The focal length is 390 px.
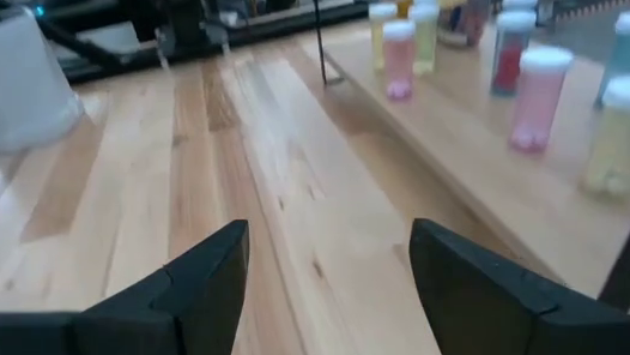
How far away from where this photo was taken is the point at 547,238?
8.05 inches

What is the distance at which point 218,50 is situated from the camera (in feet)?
2.20

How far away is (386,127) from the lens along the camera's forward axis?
15.75 inches

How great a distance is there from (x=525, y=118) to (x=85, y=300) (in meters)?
0.32

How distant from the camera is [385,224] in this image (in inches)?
11.36

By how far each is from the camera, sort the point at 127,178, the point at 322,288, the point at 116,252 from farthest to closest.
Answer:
the point at 127,178 > the point at 116,252 > the point at 322,288

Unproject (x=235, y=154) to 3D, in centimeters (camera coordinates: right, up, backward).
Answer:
(-8.2, 2.4, -39.5)

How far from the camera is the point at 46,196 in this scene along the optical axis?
37.3 centimetres

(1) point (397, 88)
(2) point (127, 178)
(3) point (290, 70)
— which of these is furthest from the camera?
(3) point (290, 70)

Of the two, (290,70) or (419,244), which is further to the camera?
(290,70)

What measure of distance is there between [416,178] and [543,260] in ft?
0.47

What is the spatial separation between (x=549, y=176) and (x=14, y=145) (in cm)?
55.2

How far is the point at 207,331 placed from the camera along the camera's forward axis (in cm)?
7.1

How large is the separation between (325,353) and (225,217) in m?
0.14

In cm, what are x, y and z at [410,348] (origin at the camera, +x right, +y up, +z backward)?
(5.1, -9.2, -21.2)

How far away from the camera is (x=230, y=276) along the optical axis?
8.4 cm

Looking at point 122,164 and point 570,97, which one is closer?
point 570,97

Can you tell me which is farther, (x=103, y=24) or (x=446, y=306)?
(x=103, y=24)

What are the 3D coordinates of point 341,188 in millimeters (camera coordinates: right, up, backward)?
(22, -10, -329)

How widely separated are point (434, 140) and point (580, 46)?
3048 millimetres

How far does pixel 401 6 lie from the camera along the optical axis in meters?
0.39

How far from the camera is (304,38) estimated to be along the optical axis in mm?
675

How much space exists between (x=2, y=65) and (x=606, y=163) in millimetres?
551
